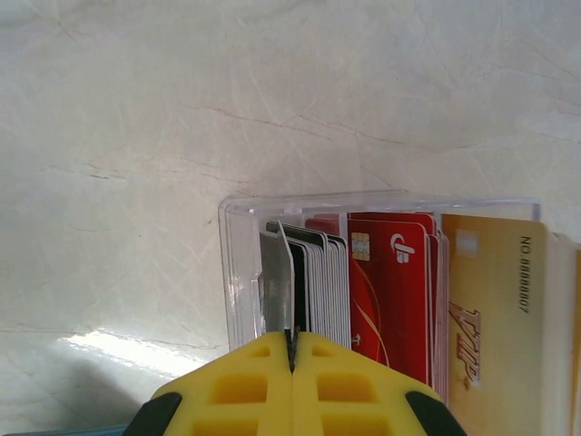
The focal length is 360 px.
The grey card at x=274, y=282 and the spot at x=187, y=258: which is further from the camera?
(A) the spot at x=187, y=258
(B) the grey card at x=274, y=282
A
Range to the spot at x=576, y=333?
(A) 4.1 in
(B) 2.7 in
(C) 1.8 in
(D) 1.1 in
A
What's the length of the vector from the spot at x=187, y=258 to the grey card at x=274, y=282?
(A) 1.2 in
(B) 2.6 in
B
